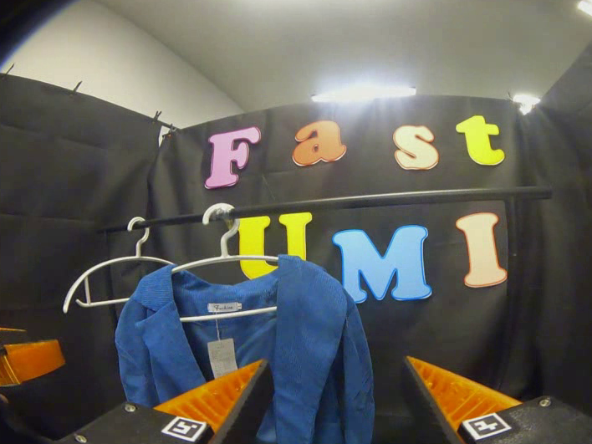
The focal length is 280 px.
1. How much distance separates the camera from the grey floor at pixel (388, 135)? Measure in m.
Can't see any grey floor.
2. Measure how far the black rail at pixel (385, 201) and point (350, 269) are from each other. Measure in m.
About 0.674 metres.
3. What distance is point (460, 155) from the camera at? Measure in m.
About 0.881 metres.
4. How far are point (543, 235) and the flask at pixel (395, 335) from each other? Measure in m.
No flask visible.
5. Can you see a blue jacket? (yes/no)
Yes.
